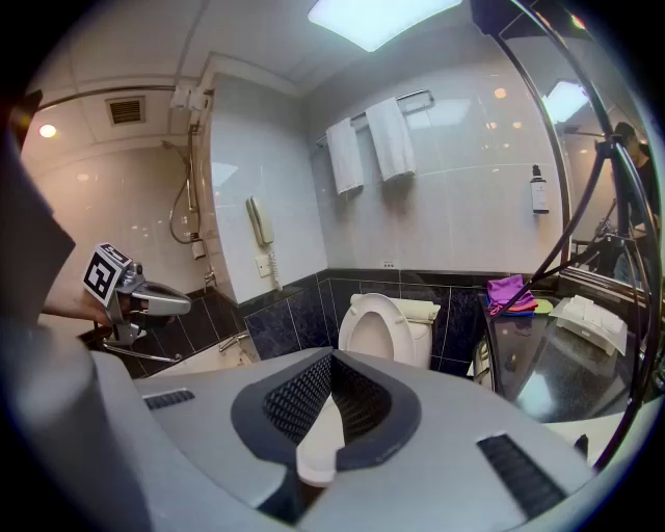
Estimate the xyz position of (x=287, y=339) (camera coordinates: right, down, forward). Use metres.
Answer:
(-0.247, 0.366, 0.780)

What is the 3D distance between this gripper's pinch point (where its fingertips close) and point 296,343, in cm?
83.0

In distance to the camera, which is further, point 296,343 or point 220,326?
point 220,326

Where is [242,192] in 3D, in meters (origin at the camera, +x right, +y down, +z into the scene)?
(-0.392, -0.337, 0.580)

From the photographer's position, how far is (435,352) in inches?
26.79

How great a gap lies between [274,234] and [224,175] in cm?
34.4

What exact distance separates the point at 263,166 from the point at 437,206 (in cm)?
79.8

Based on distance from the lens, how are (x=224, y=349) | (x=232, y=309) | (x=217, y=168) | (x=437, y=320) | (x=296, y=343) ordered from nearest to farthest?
1. (x=217, y=168)
2. (x=437, y=320)
3. (x=232, y=309)
4. (x=296, y=343)
5. (x=224, y=349)

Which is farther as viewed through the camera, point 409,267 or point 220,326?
point 220,326

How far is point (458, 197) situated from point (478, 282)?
0.340 metres

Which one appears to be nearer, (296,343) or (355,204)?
(355,204)

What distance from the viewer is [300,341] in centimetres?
85.1

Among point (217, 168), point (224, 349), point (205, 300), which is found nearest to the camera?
point (217, 168)

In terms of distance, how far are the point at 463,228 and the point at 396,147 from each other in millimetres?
400

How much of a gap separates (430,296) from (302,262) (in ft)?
2.191

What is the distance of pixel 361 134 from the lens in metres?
0.615

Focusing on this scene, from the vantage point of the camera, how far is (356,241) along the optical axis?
817 millimetres

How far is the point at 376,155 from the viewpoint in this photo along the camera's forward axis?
0.612 m

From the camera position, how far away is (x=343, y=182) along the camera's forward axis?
659 mm

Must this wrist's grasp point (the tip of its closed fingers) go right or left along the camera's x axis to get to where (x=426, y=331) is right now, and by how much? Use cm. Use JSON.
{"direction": "right", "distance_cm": 40.4}

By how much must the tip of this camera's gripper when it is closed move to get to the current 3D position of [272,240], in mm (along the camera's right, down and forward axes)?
(-255, -183, 538)

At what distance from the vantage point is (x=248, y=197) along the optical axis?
0.582 meters

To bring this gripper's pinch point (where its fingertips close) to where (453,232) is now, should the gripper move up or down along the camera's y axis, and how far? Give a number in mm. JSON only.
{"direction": "up", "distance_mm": 205}

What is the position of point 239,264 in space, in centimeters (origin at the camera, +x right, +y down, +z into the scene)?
(-39.1, -2.6, 59.4)

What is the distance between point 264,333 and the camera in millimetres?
680

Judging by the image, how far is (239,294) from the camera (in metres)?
0.595

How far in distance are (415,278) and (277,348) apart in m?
0.757
